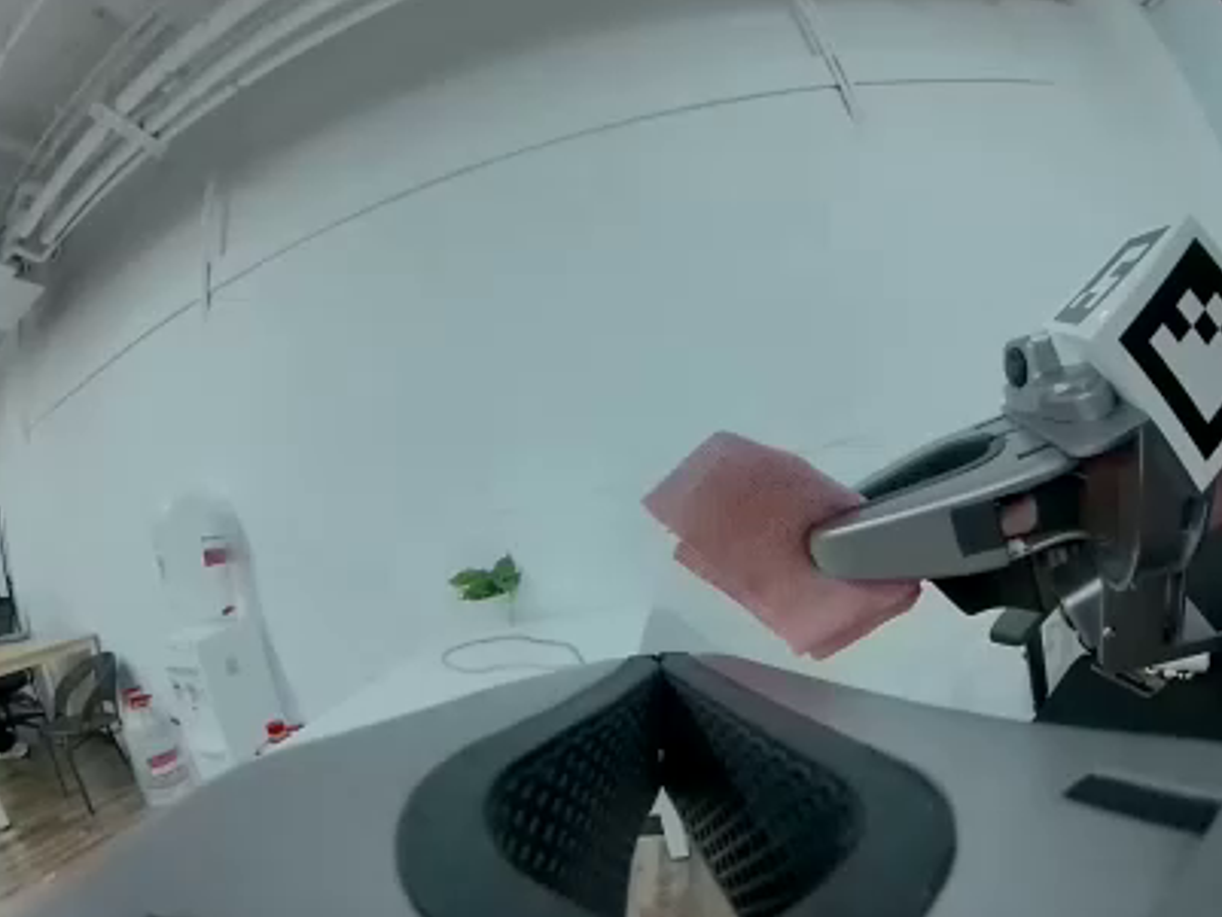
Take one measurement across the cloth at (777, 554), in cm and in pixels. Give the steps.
Physical size: about 7.1 cm
Edge pixels: (741, 602), (834, 481)
Size in pixels = sqrt((834 - 741)^2 + (602 - 481)^2) = 153 px
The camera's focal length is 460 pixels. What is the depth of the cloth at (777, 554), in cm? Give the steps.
Distance from the camera = focal length * physical size / size in pixels = 460 * 7.1 / 153 = 21.3 cm
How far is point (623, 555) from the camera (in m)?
1.233
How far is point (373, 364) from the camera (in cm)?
135.2
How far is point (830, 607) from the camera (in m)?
0.194
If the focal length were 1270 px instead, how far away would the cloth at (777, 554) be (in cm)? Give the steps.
Distance from the camera = focal length * physical size / size in pixels = 1270 * 7.1 / 153 = 58.9 cm
